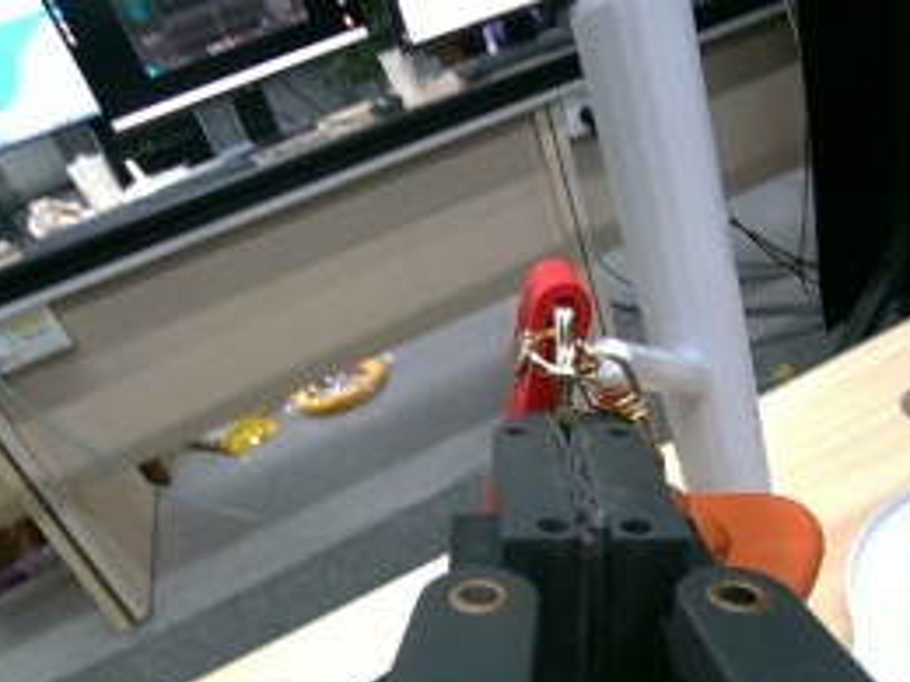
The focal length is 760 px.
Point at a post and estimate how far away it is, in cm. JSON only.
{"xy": [659, 211], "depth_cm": 13.9}
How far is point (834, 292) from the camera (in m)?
1.441
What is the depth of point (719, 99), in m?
1.731
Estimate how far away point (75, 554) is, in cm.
149.2
